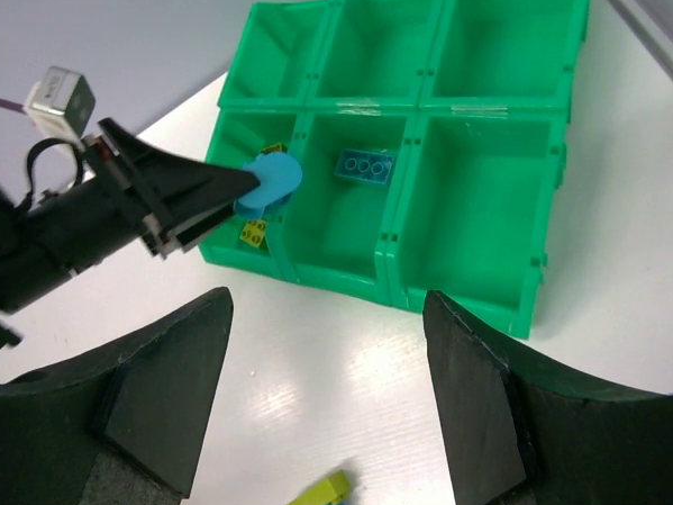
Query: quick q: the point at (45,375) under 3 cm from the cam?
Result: no
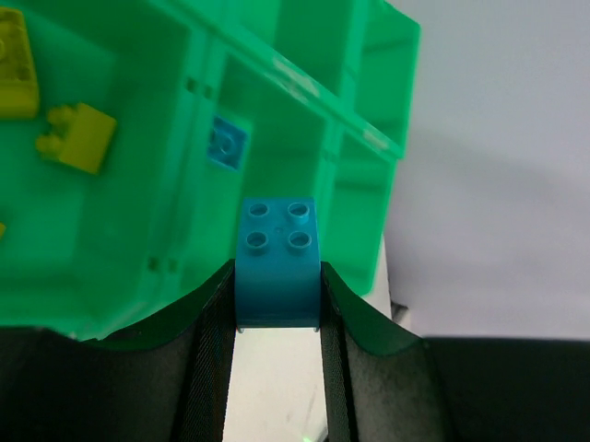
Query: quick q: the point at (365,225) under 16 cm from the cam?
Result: no
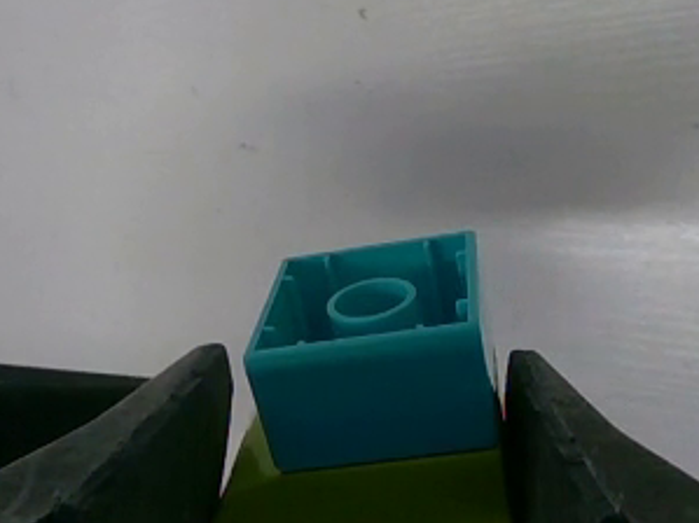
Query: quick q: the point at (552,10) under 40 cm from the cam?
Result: yes
